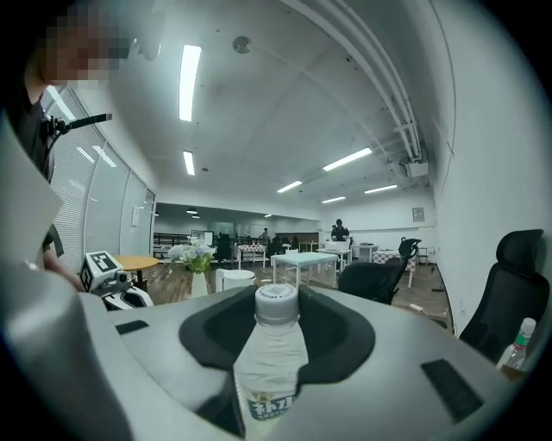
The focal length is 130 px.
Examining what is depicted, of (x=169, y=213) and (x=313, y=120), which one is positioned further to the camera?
(x=169, y=213)

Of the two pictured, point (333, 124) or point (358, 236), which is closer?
point (333, 124)

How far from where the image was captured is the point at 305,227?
682.1 centimetres

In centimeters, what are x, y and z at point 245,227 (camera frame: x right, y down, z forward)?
(-148.8, 27.2, 589.9)

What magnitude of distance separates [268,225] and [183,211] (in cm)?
402.0

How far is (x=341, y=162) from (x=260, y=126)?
7.013ft

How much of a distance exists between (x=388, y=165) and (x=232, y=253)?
20.716 feet

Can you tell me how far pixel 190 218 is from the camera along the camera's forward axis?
17.133ft

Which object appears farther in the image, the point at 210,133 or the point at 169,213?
the point at 169,213

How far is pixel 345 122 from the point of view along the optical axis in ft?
7.86

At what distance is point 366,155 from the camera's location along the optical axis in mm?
3260

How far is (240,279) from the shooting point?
495 mm

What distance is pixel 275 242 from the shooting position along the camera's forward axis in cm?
477.6

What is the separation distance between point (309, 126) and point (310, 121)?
13.5cm

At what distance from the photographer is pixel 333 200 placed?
20.328 feet

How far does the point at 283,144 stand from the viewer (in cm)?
343.7

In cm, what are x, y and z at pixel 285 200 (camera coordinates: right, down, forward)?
(35.6, -105.1, 624.1)
